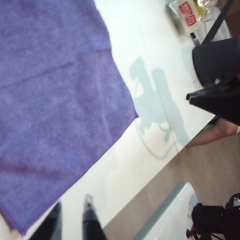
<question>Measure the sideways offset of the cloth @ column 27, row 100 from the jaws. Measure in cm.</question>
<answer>7.2 cm left.</answer>
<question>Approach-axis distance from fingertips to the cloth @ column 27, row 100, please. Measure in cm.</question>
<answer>Roughly 17.7 cm.</answer>
